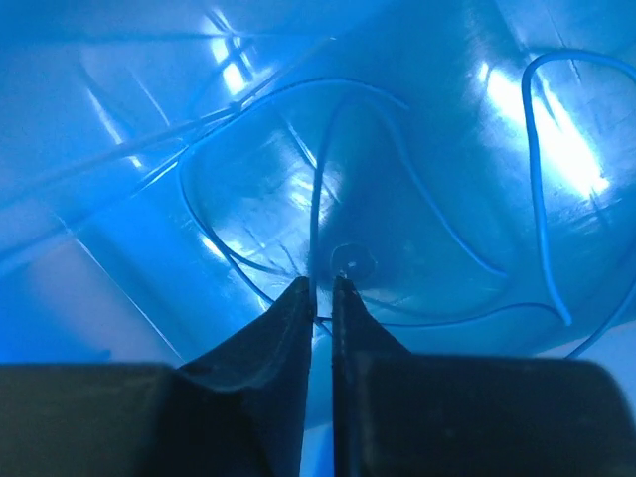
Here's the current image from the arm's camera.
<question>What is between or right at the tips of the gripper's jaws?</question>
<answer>A thin blue cord</answer>
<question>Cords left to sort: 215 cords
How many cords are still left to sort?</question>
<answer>215 cords</answer>
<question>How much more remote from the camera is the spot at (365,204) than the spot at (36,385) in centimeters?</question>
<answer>10.7 cm</answer>
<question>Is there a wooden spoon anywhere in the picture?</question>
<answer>No, there is no wooden spoon in view.</answer>
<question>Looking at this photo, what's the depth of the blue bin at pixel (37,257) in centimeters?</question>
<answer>17.4 cm</answer>
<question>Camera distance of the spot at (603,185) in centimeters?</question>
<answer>12.0 cm</answer>
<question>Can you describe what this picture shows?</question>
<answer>A dark two-jawed gripper reaches over a shiny blue plastic container with thin, blue, cord-like strands lying in it.</answer>
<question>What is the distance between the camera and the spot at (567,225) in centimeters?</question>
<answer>12.7 cm</answer>
